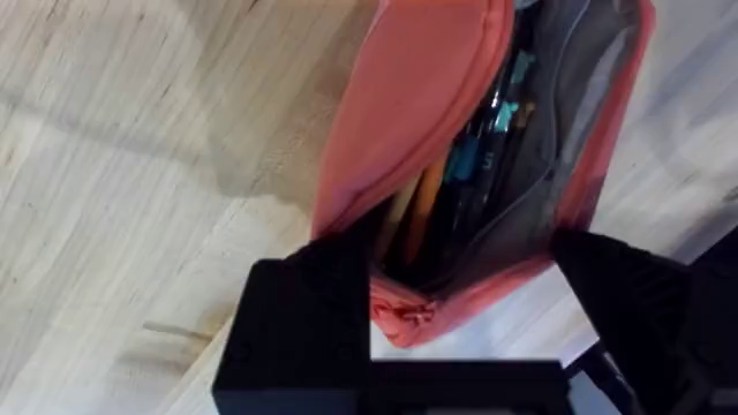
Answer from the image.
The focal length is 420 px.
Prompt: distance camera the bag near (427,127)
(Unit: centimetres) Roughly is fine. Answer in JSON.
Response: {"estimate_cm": 16}

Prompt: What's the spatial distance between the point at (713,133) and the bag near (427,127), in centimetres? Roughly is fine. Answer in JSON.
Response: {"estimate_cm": 28}

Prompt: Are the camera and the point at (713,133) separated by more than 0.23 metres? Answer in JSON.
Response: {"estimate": true}

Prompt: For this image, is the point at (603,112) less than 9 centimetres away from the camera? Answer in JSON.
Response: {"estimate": false}

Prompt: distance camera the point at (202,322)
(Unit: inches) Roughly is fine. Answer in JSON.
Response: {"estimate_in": 11}

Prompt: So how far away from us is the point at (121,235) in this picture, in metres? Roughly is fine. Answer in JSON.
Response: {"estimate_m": 0.23}

